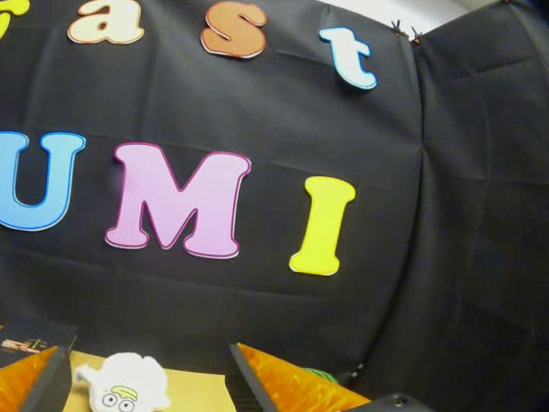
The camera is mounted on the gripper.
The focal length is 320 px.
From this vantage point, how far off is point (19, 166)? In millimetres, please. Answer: approx. 662 mm
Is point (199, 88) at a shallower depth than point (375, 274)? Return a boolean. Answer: true
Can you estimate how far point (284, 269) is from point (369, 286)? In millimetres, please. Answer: approx. 315 mm
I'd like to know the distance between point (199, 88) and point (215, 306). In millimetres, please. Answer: approx. 685 mm
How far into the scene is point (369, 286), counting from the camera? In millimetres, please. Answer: approx. 981 mm
